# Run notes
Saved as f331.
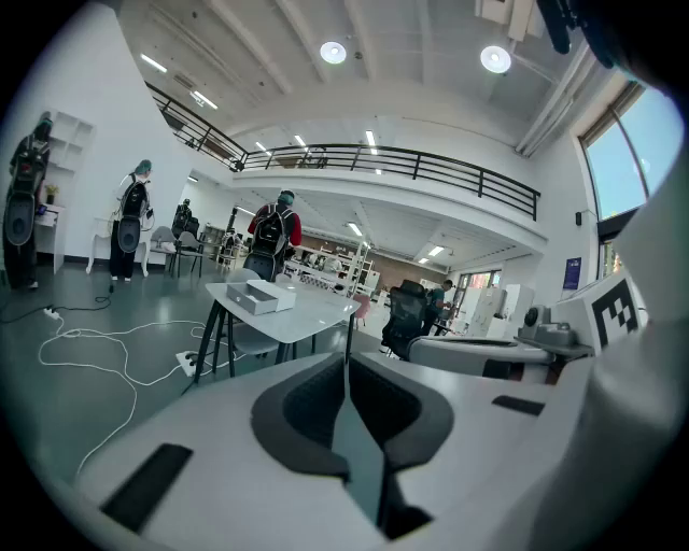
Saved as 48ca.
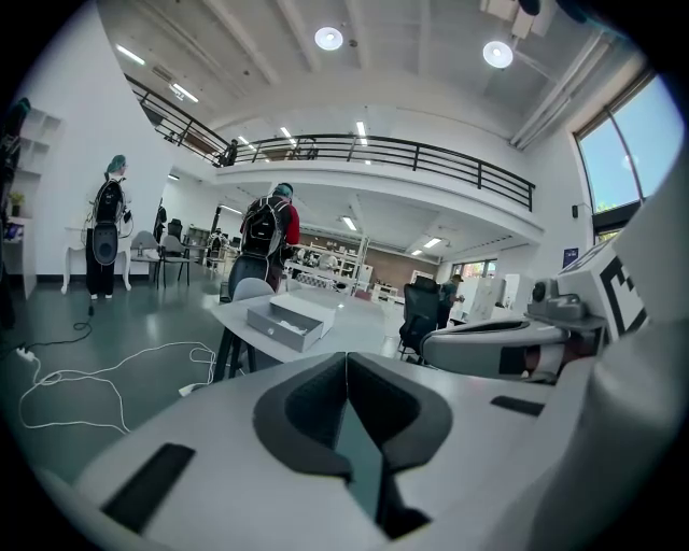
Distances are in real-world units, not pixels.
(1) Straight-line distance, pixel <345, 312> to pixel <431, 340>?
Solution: 2.8 feet
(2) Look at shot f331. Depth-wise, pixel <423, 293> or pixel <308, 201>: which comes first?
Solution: Pixel <423, 293>
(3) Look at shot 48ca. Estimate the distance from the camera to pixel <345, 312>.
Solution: 3.1 feet
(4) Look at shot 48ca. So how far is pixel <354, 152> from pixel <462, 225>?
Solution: 9.3 feet
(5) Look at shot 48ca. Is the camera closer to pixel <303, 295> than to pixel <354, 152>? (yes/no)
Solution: Yes
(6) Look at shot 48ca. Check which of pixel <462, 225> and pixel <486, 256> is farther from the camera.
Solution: Pixel <486, 256>
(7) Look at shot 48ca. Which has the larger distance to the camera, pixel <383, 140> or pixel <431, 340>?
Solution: Pixel <383, 140>
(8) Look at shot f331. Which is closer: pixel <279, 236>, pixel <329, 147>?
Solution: Pixel <279, 236>
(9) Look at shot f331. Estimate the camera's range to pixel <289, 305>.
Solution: 2.7 feet
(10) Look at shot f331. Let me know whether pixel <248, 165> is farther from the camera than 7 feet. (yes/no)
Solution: Yes
